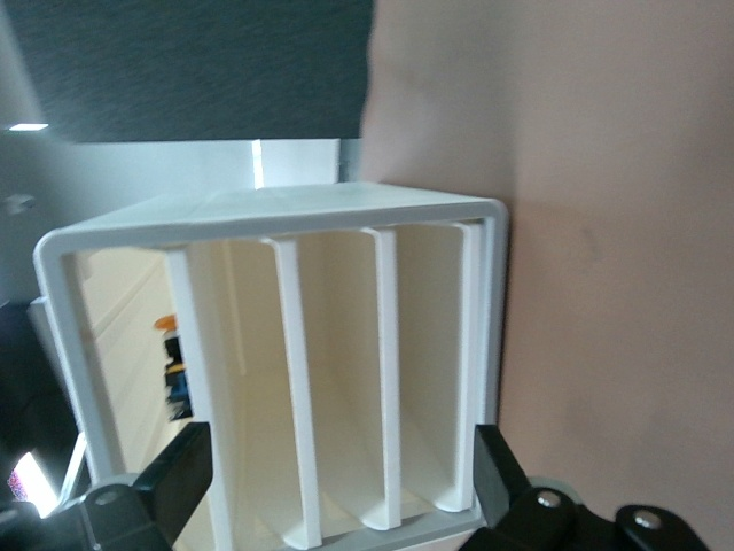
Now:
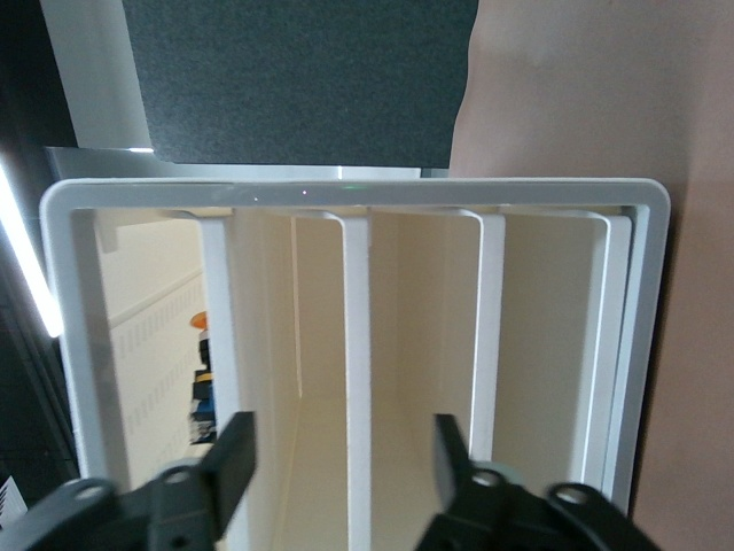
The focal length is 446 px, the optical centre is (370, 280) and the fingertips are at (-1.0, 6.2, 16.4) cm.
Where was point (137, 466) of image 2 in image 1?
[125, 437]
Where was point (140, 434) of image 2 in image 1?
[124, 412]
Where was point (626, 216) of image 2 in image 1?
[480, 224]
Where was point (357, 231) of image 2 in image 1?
[287, 250]
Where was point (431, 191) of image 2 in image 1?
[340, 218]
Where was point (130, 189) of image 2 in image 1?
[109, 235]
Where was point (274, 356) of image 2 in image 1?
[224, 341]
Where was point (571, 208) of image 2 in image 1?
[441, 221]
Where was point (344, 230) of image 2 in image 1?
[278, 250]
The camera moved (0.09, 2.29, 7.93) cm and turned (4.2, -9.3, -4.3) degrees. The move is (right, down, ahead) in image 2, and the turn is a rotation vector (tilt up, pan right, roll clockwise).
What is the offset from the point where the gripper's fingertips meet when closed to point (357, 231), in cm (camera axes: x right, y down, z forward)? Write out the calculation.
Same point in image 1: (287, 250)
Lens distortion: small
Without the rotation = (287, 250) rotated by (-4.2, 9.3, 4.3) degrees = (362, 280)
Disparity in y = 280 - 231 = 49 px
Pixels from centre = 280 - 280 = 0 px
Depth = (focal length · move down - pixels from centre · move ahead) / disparity = (446 · 2.29 - 0 · 7.93) / 49 = (1021.34 - 0) / 49 = 1021.34 / 49 = 20.8 cm
Right of the camera = (x - centre x) · depth / focal length = (357 - 370) · 20.8 / 446 = -0.6 cm
Down from the camera = (y - centre y) · depth / focal length = (231 - 280) · 20.8 / 446 = -2.3 cm
Offset = (right, down, depth) - fingertips = (-0.6, -2.3, 20.8) - (-1.0, 6.2, 16.4) = (0.4, -8.5, 4.4) cm
If I closed now, would that point be between the fingertips? no
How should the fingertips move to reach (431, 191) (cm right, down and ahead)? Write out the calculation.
Same point in image 1: (340, 218)
Lens distortion: small
Without the rotation = (340, 218) rotated by (-4.2, 9.3, 4.3) degrees = (416, 252)
Disparity in y = 252 - 191 = 61 px
Pixels from centre = 252 - 280 = -28 px
Depth = (focal length · move down - pixels from centre · move ahead) / disparity = (446 · 2.29 - (-28) · 7.93) / 61 = (1021.34 - (-222.04)) / 61 = 1243.38 / 61 = 20.4 cm
Right of the camera = (x - centre x) · depth / focal length = (431 - 370) · 20.4 / 446 = 2.8 cm
Down from the camera = (y - centre y) · depth / focal length = (191 - 280) · 20.4 / 446 = -4.1 cm
Offset = (right, down, depth) - fingertips = (2.8, -4.1, 20.4) - (-1.0, 6.2, 16.4) = (3.8, -10.3, 4.0) cm
If I closed now, would that point be between the fingertips? no
